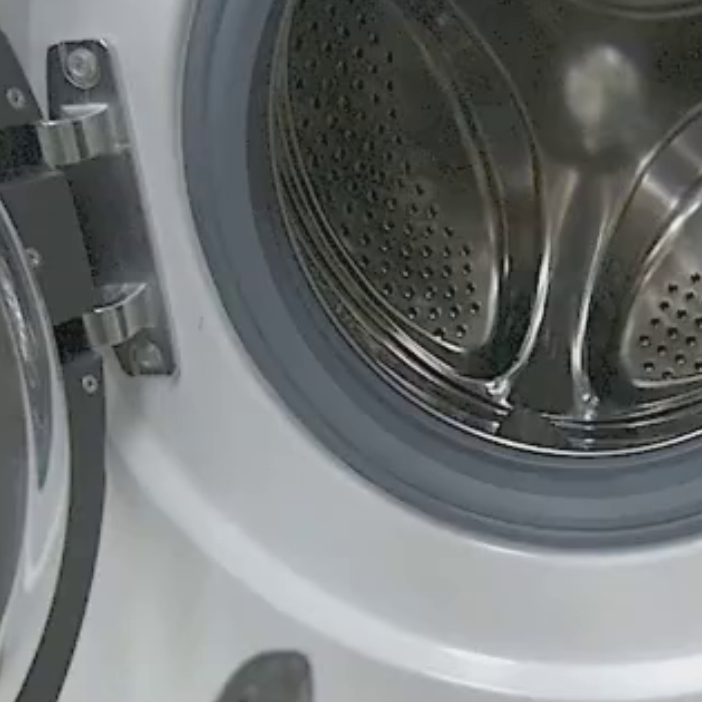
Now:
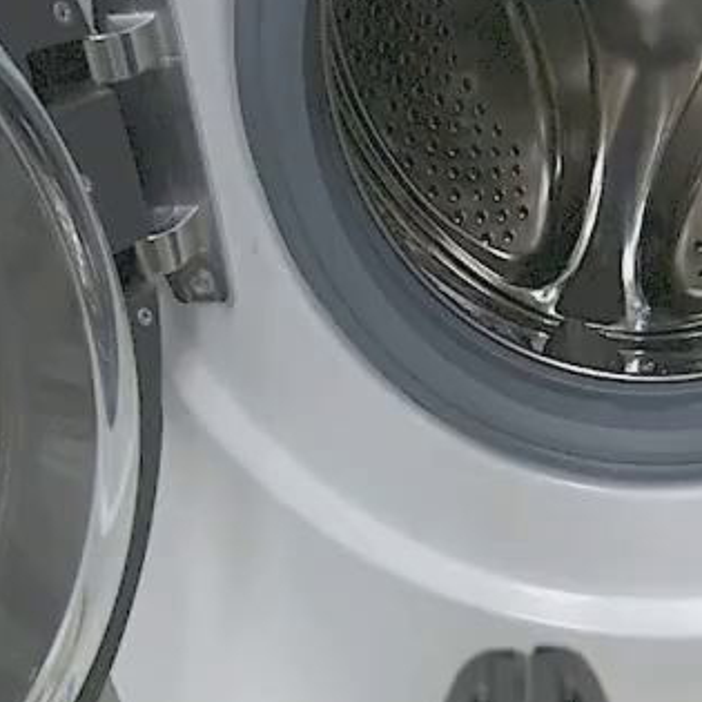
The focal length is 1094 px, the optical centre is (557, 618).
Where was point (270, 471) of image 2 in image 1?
[213, 539]
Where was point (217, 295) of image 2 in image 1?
[163, 369]
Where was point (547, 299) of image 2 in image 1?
[498, 390]
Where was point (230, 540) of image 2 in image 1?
[173, 607]
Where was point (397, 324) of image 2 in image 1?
[337, 396]
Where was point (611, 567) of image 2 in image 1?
[548, 633]
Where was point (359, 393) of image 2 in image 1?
[301, 463]
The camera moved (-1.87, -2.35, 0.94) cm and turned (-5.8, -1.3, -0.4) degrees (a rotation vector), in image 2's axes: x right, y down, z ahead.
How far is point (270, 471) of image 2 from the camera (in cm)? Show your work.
Match in image 1: (213, 539)
Lens distortion: small
With the camera's turn undone = (213, 539) rotated by (5.8, 1.3, 0.4) degrees = (237, 425)
Parallax in y = 425 − 471 = -46 px
Pixels from centre = 425 − 618 = -193 px
Depth = (focal length × move down − pixels from centre × move ahead) ÷ parallax = (1094 × (-2.35) − (-193) × 0.94) ÷ (-46) = (-2570.9 − (-181.42)) ÷ (-46) = -2389.48 ÷ (-46) = 51.9 cm
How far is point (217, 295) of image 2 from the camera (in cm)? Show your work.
Match in image 1: (163, 369)
Lens distortion: small
With the camera's turn undone = (163, 369) rotated by (5.8, 1.3, 0.4) degrees = (182, 249)
Parallax in y = 249 − 295 = -46 px
Pixels from centre = 249 − 618 = -369 px
Depth = (focal length × move down − pixels from centre × move ahead) ÷ parallax = (1094 × (-2.35) − (-369) × 0.94) ÷ (-46) = (-2570.9 − (-346.86)) ÷ (-46) = -2224.04 ÷ (-46) = 48.3 cm
